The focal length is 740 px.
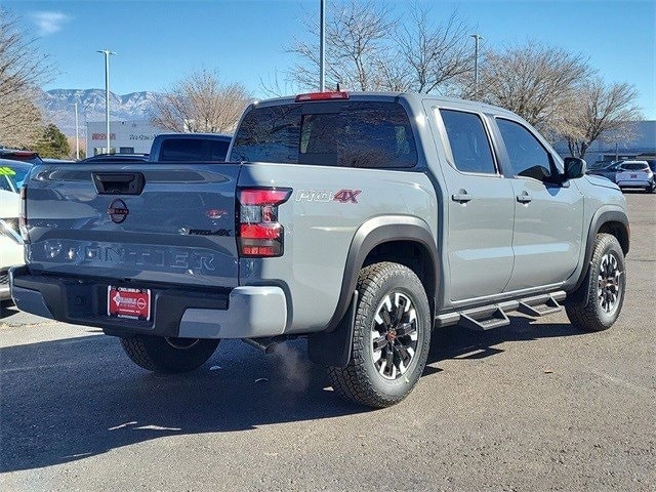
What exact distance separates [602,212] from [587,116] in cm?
4840

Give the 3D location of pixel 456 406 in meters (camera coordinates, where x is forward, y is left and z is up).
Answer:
(4.78, -0.83, -1.03)

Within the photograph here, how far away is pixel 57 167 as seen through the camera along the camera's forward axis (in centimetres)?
454

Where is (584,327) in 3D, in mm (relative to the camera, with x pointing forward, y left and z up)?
(6914, -2391, -759)

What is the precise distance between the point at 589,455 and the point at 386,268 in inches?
61.7

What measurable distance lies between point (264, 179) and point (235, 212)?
228 mm

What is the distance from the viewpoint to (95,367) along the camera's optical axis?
577cm

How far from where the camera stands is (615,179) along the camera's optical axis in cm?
3916

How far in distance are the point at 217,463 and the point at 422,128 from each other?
262 centimetres

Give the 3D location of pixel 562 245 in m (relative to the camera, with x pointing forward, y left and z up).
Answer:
(6.26, -1.98, 0.00)

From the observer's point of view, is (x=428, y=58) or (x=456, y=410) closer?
(x=456, y=410)

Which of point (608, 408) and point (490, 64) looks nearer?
point (608, 408)

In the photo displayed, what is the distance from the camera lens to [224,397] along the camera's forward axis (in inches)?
198

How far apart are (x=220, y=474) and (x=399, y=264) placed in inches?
69.8

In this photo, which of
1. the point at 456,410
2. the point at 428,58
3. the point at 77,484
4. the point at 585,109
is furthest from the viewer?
the point at 585,109

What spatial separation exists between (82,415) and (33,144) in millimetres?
25586

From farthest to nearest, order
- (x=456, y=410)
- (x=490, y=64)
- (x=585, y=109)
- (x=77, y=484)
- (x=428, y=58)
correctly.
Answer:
1. (x=585, y=109)
2. (x=490, y=64)
3. (x=428, y=58)
4. (x=456, y=410)
5. (x=77, y=484)

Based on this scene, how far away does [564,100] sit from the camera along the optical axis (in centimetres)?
3550

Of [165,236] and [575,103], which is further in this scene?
[575,103]

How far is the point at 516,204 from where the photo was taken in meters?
5.71

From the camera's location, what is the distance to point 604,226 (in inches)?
284

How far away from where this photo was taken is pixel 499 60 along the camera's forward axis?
1326 inches

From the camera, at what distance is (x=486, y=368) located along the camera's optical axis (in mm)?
5699
